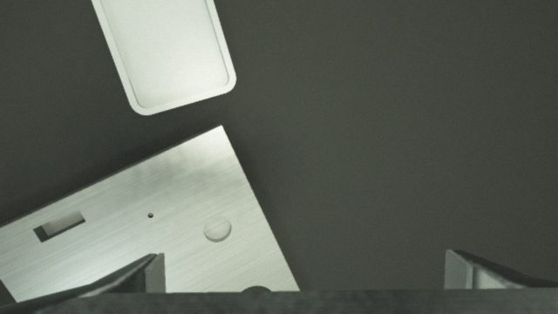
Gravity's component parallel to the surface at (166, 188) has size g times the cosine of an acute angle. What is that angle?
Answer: Roughly 90°
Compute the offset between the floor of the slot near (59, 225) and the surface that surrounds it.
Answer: Roughly 0.015 m
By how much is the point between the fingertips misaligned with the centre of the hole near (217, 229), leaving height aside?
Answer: Roughly 0.050 m
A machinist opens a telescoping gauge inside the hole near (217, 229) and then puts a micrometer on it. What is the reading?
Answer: Roughly 0.024 m
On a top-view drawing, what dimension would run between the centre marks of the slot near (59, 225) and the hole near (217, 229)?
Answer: Roughly 0.118 m
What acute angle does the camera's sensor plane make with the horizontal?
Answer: Roughly 18°
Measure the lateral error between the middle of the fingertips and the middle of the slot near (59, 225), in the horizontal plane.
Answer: Roughly 0.133 m
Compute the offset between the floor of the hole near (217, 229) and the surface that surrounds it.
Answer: Roughly 0.008 m
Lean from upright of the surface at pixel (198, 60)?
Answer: Roughly 90°
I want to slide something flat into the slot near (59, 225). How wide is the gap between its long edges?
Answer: Roughly 0.012 m
